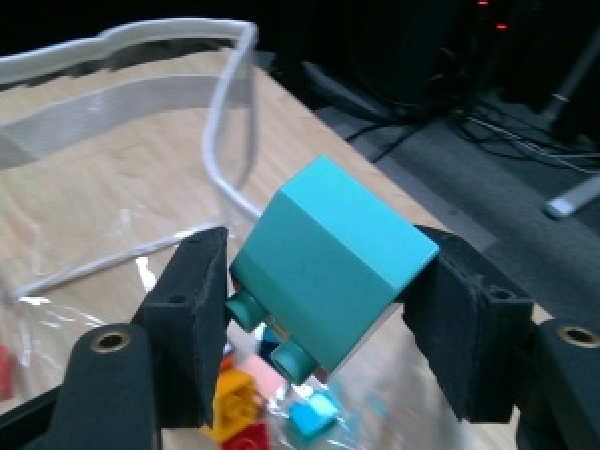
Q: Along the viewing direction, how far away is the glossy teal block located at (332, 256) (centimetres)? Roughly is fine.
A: About 8 centimetres.
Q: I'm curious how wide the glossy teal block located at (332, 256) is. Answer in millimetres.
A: 30 millimetres wide.
